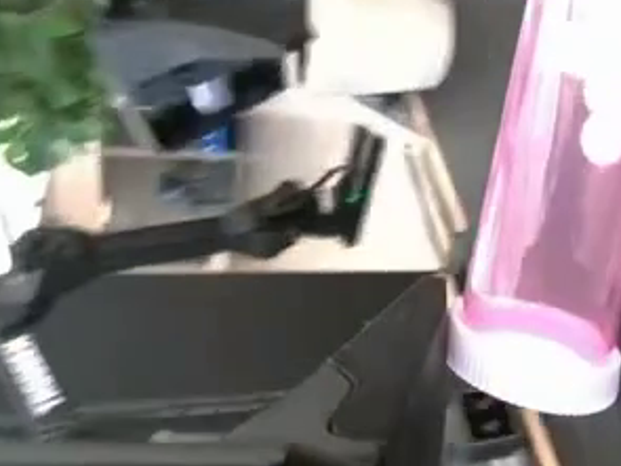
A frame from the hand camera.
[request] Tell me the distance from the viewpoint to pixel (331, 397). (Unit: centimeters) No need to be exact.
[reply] Depth: 7 centimeters.
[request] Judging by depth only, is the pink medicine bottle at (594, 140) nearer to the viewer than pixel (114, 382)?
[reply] yes
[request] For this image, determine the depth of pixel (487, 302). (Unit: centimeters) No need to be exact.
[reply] Estimated at 9 centimeters.
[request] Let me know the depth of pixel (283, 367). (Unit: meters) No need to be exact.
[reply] 2.37 meters, roughly.
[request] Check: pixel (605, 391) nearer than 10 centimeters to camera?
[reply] yes
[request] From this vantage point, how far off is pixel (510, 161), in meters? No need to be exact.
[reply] Depth: 0.09 meters.
